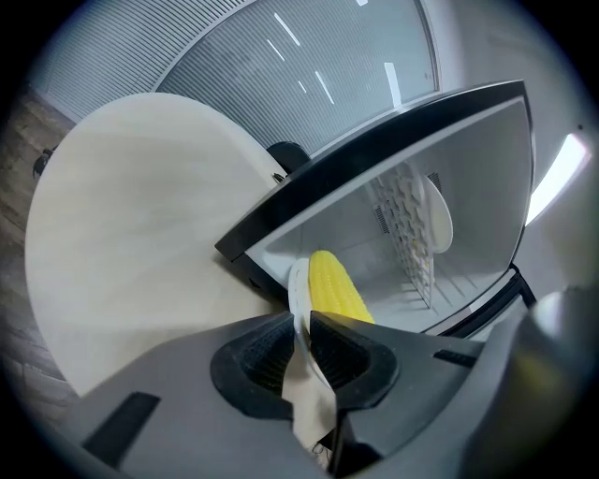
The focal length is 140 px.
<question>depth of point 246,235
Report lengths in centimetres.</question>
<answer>10.8 centimetres</answer>
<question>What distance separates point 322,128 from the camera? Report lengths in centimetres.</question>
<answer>87.3 centimetres</answer>
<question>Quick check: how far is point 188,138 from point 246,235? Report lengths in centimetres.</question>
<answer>23.7 centimetres</answer>
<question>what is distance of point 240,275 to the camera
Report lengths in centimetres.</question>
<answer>15.6 centimetres</answer>
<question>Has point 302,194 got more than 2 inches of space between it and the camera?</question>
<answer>Yep</answer>
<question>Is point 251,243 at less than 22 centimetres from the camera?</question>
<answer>Yep</answer>
